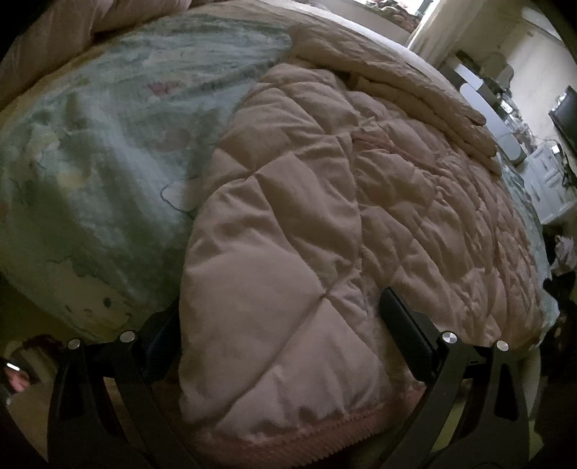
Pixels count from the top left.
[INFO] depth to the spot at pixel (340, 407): 6.5 cm
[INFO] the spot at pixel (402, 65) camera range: 27.0 cm
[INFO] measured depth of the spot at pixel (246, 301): 7.3 cm
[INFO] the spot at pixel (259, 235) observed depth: 9.1 cm
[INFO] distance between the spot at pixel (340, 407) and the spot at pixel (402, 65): 45.0 cm
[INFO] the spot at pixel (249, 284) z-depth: 7.7 cm
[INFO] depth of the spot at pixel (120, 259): 9.3 cm
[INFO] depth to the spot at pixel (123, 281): 9.0 cm
